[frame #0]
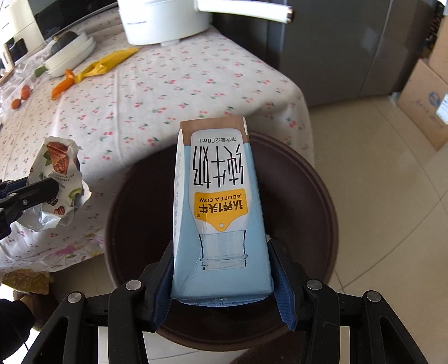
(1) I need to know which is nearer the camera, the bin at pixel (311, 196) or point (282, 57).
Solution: the bin at pixel (311, 196)
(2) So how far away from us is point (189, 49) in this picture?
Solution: ~35.2 centimetres
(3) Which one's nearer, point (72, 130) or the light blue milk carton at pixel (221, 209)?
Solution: the light blue milk carton at pixel (221, 209)
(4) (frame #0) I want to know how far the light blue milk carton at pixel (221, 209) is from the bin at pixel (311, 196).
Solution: ~16.9 centimetres
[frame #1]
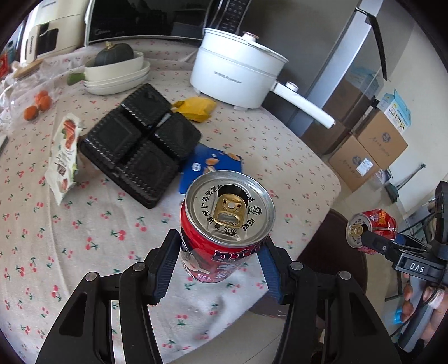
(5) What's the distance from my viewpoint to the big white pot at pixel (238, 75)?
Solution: ~32.6 centimetres
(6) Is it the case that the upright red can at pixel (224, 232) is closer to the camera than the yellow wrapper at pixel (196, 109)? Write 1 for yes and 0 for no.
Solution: 1
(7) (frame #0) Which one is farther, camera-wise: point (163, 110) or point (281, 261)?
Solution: point (163, 110)
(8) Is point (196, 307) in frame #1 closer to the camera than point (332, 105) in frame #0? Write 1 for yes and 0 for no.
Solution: 1
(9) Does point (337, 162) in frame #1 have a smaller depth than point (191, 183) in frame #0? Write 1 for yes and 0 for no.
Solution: 0
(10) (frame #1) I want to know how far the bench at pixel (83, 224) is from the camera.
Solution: ~14.7 centimetres
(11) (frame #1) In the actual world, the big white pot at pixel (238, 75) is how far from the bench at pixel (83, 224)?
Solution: ~39.8 centimetres
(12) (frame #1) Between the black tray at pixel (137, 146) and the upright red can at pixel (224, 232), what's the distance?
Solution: ~13.3 centimetres
